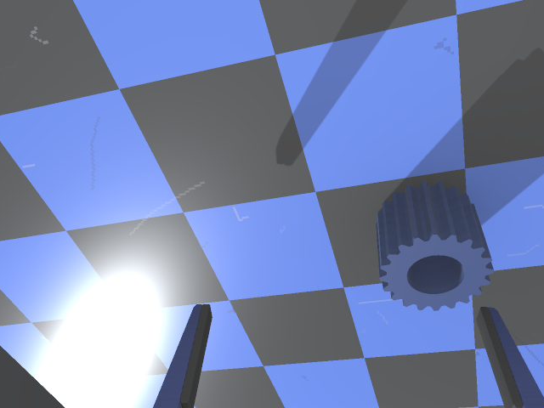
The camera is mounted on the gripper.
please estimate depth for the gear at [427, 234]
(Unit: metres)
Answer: 0.121 metres.
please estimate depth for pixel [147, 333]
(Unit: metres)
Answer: 0.197 metres.
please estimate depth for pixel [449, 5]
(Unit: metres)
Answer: 0.105 metres.
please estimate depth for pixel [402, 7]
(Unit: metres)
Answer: 0.106 metres.
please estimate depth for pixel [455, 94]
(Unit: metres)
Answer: 0.117 metres.
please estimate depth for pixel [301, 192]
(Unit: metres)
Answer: 0.143 metres.
